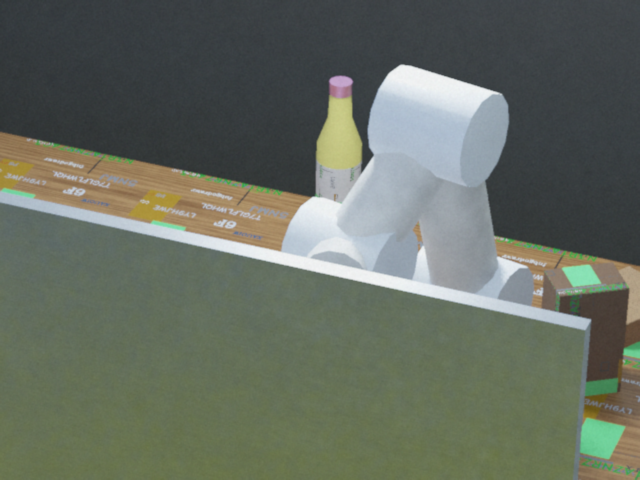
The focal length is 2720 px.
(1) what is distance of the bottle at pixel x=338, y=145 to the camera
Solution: 359 cm
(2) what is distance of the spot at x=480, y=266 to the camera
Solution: 314 cm
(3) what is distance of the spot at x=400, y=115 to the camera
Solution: 298 cm
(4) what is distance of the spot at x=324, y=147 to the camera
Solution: 360 cm
